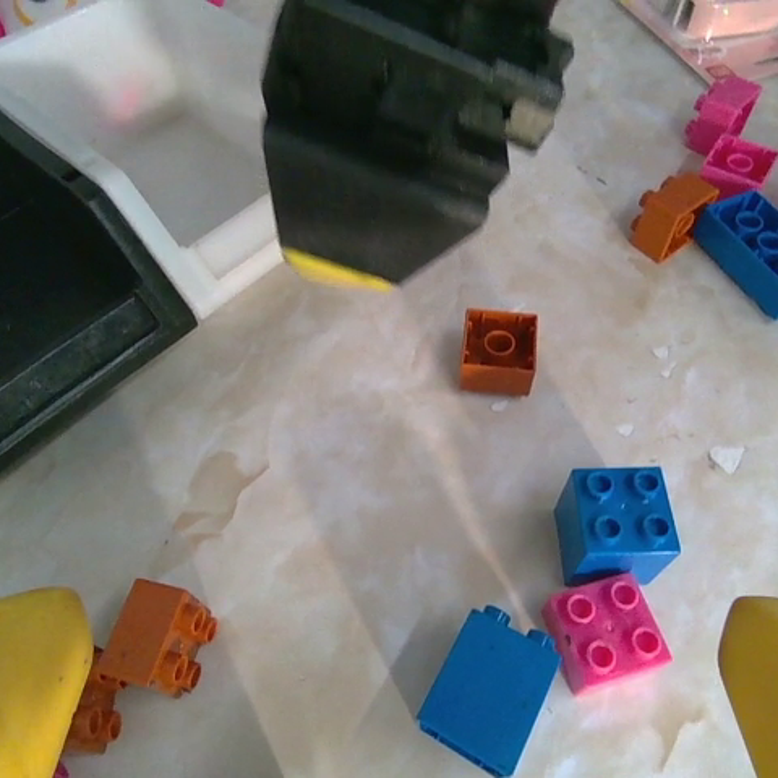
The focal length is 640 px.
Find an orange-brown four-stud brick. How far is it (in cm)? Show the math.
Location: (161, 628)
Opposite edges: (115, 622), (196, 651)
Span in the image = sqrt((196 - 115)**2 + (651 - 622)**2) = 86 px
Real span ~ 3.0 cm
Depth = focal length * real span / span in the image = 640 * 3.0 / 86 = 22.3 cm
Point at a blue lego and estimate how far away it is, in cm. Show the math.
Location: (485, 697)
Opposite edges: (443, 664), (537, 712)
Span in the image = sqrt((537 - 443)**2 + (712 - 664)**2) = 106 px
Real span ~ 3.1 cm
Depth = focal length * real span / span in the image = 640 * 3.1 / 106 = 18.7 cm
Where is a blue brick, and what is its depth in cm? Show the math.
Location: (615, 522)
Opposite edges: (614, 469), (619, 571)
Span in the image = sqrt((619 - 614)**2 + (571 - 469)**2) = 102 px
Real span ~ 3.5 cm
Depth = focal length * real span / span in the image = 640 * 3.5 / 102 = 22.0 cm
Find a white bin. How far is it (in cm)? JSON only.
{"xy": [140, 89], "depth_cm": 37.3}
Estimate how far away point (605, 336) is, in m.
0.304
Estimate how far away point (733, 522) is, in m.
0.252
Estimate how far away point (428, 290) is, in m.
0.323
